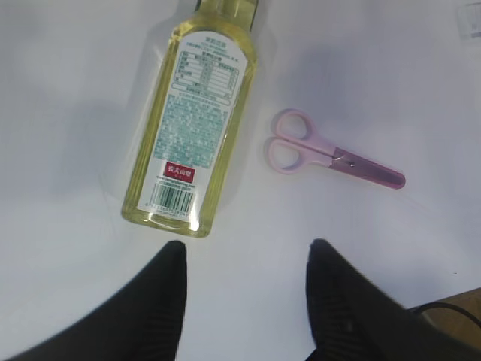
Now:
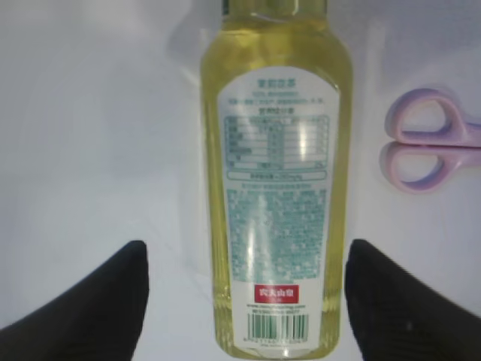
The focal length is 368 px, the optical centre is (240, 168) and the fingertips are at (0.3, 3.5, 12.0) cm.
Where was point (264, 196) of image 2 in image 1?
[190, 103]
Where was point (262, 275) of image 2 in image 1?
[174, 156]
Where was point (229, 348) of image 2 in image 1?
[131, 213]
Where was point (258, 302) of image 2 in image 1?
[165, 176]
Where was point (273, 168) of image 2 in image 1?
[201, 88]
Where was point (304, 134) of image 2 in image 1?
[223, 75]
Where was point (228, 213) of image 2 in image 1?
[164, 109]
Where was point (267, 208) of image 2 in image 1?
[190, 111]
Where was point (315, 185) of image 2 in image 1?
[222, 107]
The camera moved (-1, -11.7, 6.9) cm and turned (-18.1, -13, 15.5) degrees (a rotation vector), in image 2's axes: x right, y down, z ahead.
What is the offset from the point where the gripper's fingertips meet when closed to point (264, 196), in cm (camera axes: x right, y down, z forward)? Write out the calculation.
Match in image 1: (190, 103)
Lens distortion: small
Without the rotation = (190, 103) rotated by (18.1, 13, -15.5) degrees = (239, -20)
Shift in y = -20 − 196 = -216 px
Pixels from centre = -20 − 168 = -188 px
Depth = (focal length × move down − pixels from centre × move ahead) ÷ shift = (368 × (-11.7) − (-188) × 6.9) ÷ (-216) = (-4305.6 − (-1297.2)) ÷ (-216) = -3008.4 ÷ (-216) = 13.9 cm
Right of the camera = (x − centre x) × depth ÷ focal length = (264 − 240) × 13.9 ÷ 368 = 0.9 cm
Down from the camera = (y − centre y) × depth ÷ focal length = (196 − 168) × 13.9 ÷ 368 = 1.1 cm
From the fingertips = (right, down, depth) − fingertips = (0.9, 1.1, 13.9) − (0.3, 3.5, 12.0) = (0.6, -2.4, 1.9) cm
Between the fingers? no
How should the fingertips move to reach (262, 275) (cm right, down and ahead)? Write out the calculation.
Match in image 1: (174, 156)
Lens distortion: small
Without the rotation = (174, 156) rotated by (18.1, 13, -15.5) degrees = (239, 44)
Shift in y = 44 − 275 = -231 px
Pixels from centre = 44 − 168 = -124 px
Depth = (focal length × move down − pixels from centre × move ahead) ÷ shift = (368 × (-11.7) − (-124) × 6.9) ÷ (-231) = (-4305.6 − (-855.6)) ÷ (-231) = -3450 ÷ (-231) = 14.9 cm
Right of the camera = (x − centre x) × depth ÷ focal length = (262 − 240) × 14.9 ÷ 368 = 0.9 cm
Down from the camera = (y − centre y) × depth ÷ focal length = (275 − 168) × 14.9 ÷ 368 = 4.3 cm
From the fingertips = (right, down, depth) − fingertips = (0.9, 4.3, 14.9) − (0.3, 3.5, 12.0) = (0.6, 0.8, 2.9) cm
Between the fingers? no
